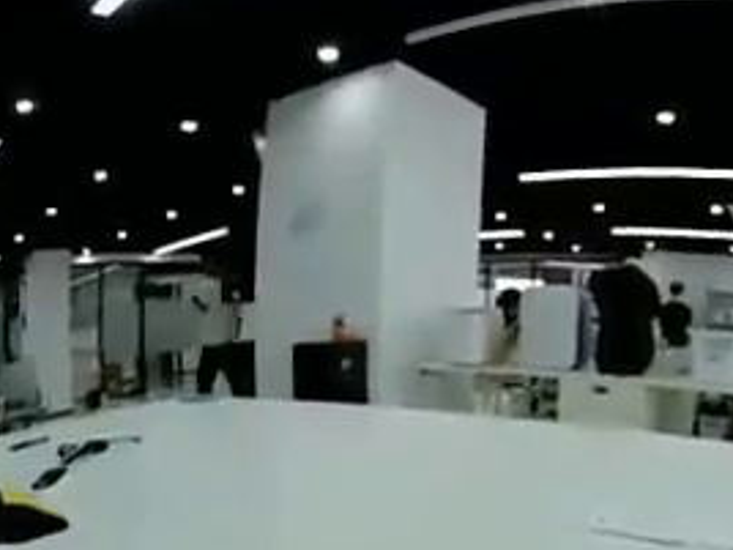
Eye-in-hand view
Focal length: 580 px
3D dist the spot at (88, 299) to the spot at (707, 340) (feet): 19
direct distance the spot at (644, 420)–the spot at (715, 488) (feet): 6
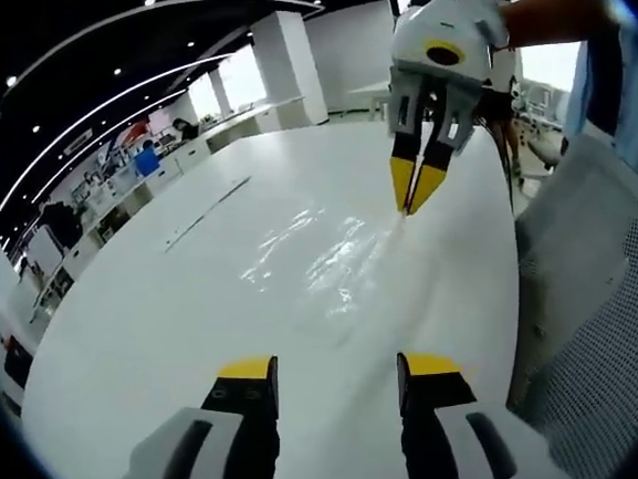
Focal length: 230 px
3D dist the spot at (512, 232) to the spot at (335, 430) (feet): 1
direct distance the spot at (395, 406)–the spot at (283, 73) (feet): 16
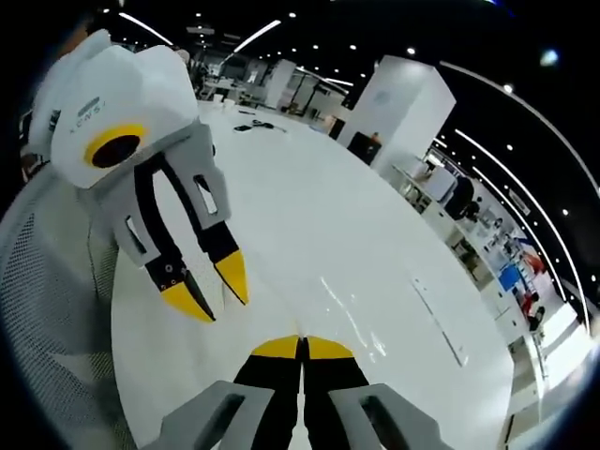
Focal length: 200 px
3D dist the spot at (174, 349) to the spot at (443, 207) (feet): 9
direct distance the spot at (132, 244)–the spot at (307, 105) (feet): 22
